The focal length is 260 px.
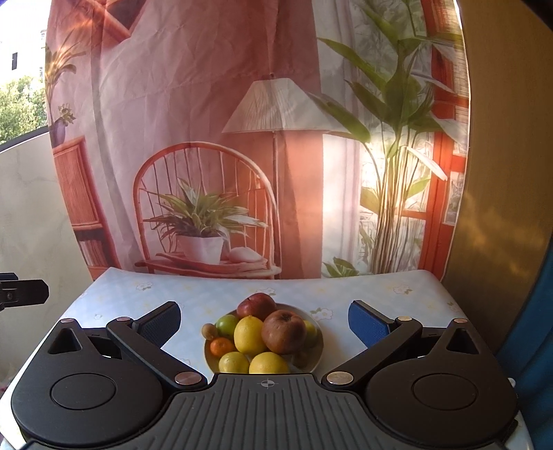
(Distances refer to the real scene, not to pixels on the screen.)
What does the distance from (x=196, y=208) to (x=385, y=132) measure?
497 mm

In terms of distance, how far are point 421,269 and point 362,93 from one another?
1.462 feet

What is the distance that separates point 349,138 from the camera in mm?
521

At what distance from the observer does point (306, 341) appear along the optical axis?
1.249 feet

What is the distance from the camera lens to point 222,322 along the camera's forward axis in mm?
415

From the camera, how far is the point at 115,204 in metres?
0.667

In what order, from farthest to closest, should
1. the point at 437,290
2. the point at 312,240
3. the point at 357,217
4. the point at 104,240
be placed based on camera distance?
1. the point at 104,240
2. the point at 312,240
3. the point at 357,217
4. the point at 437,290

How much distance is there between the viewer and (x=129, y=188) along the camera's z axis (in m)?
0.639

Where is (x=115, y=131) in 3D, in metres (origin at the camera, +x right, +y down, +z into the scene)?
(-0.402, -0.294, 0.561)

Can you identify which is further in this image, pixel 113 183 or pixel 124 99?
pixel 113 183

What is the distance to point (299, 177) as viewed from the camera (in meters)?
0.578

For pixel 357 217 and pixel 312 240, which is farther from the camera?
pixel 312 240

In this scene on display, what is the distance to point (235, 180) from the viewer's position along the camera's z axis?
59.4 centimetres

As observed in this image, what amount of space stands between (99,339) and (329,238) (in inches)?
24.32

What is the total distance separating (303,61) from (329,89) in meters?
0.083

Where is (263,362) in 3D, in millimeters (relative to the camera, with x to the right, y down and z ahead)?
(-3, 163, 325)

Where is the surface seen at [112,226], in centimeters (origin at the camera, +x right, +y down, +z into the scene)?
(-47.7, -4.9, 70.3)

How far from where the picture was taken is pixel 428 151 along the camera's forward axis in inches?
19.64

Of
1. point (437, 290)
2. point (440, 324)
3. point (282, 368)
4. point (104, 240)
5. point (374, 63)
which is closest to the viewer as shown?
point (282, 368)

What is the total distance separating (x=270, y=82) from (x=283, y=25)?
5.70 inches

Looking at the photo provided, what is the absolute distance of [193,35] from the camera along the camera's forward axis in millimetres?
431

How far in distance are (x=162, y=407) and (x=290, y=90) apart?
569mm

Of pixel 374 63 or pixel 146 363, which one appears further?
pixel 374 63
